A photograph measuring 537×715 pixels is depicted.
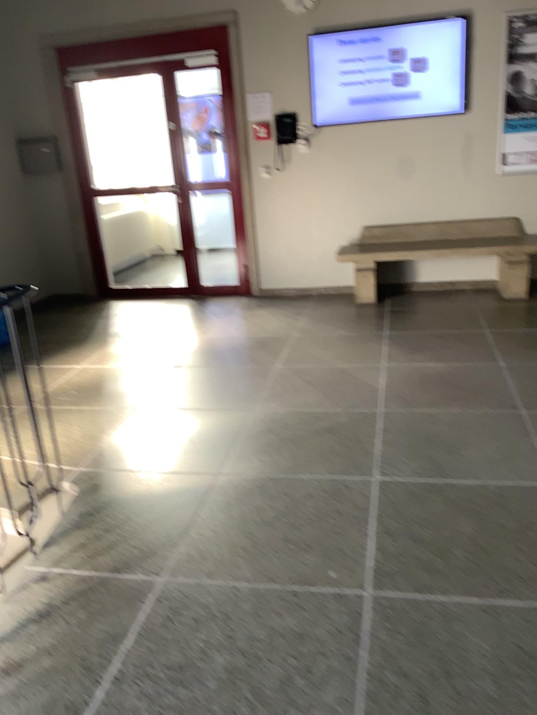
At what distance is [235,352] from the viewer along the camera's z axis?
13.8ft

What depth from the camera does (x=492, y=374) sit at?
346 cm

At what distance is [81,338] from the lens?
4812mm

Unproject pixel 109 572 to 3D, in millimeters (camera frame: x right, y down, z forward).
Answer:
(-558, 757, 2066)

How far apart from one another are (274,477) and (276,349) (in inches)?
67.5

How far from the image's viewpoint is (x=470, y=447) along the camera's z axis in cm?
268

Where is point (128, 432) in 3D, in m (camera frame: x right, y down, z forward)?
(-0.74, 0.41, 3.10)

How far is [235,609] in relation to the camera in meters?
1.85

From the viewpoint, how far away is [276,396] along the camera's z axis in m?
3.41

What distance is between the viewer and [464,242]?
4.89m

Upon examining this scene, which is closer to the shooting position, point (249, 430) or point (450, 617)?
point (450, 617)

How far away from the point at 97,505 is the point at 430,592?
1378 mm

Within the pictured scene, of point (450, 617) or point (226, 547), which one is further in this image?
point (226, 547)

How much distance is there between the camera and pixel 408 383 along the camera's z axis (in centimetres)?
342

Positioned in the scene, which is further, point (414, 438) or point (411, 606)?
point (414, 438)

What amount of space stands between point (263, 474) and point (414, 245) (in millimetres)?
3026

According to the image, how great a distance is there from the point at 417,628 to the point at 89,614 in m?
1.01

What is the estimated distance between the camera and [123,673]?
5.43ft

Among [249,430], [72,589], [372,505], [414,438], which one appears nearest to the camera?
[72,589]

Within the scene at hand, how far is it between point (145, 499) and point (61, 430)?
949 mm

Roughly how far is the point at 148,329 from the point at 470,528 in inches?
133

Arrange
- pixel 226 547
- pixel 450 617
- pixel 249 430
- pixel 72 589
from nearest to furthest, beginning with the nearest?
pixel 450 617, pixel 72 589, pixel 226 547, pixel 249 430

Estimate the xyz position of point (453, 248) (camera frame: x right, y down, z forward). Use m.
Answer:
(1.52, -0.89, 4.92)
